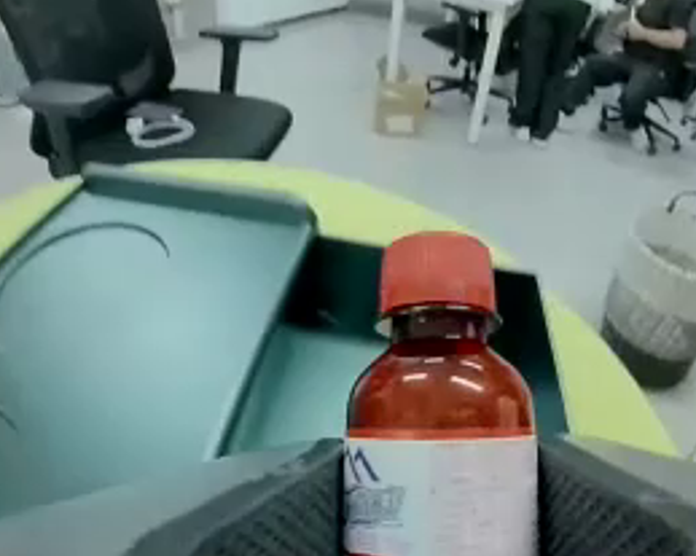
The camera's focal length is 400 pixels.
Looking at this photo, what's the depth of the spot at (369, 103)? -> 2.29 metres.
Give me the depth of the spot at (681, 159). -> 2.03 metres.
What is the distance between the small bottle at pixel (444, 460) and the spot at (369, 103), measured point to point? -> 2.46 metres.
